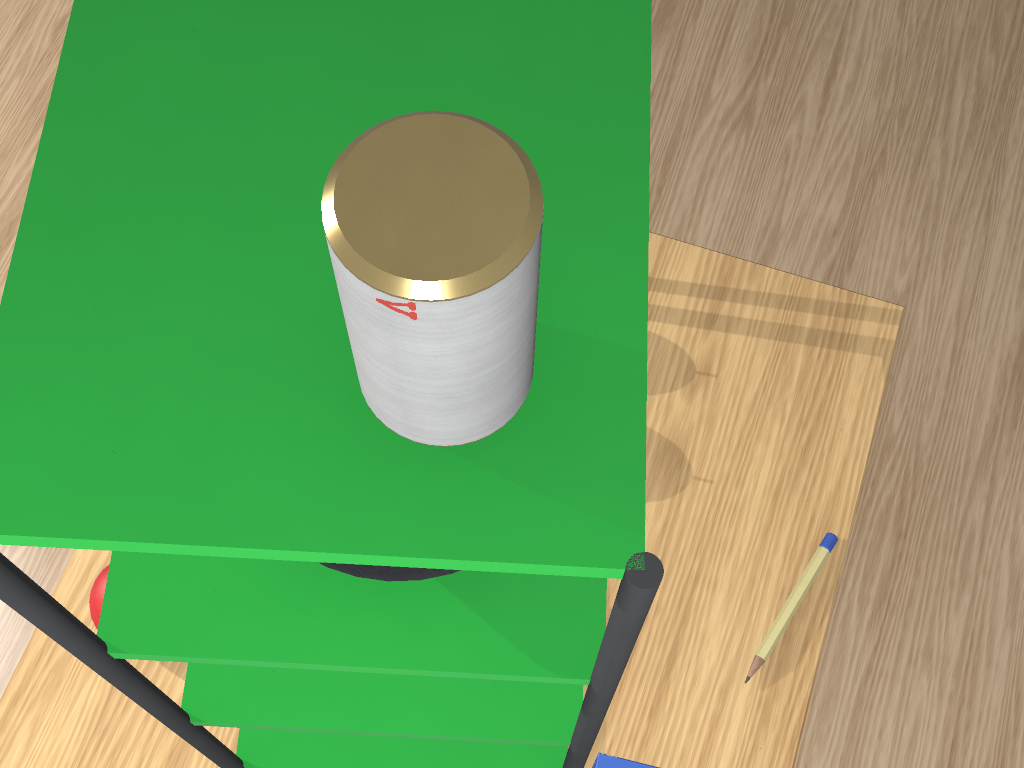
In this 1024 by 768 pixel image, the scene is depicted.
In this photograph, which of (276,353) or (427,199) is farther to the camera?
(276,353)

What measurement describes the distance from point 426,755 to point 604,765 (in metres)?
0.144

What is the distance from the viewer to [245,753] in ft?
3.257

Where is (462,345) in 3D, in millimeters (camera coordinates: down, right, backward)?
(-12, -15, -407)

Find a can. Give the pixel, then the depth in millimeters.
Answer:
[437, 272], 376 millimeters

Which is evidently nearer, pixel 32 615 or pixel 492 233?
pixel 492 233

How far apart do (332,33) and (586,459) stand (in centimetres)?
22.1

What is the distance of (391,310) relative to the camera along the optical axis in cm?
38.8

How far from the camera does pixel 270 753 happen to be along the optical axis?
3.258 feet

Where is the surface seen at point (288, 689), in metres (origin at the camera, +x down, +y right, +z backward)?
(0.192, -0.140, -0.825)

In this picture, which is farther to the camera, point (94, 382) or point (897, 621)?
point (897, 621)

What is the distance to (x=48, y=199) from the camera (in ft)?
1.731

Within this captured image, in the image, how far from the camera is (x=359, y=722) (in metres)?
0.817

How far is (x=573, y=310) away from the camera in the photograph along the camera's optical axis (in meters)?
0.509

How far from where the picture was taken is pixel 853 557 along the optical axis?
1.921 m

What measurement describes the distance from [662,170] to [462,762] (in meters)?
1.393

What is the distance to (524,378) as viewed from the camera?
468 mm

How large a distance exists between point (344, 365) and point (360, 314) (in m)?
0.096
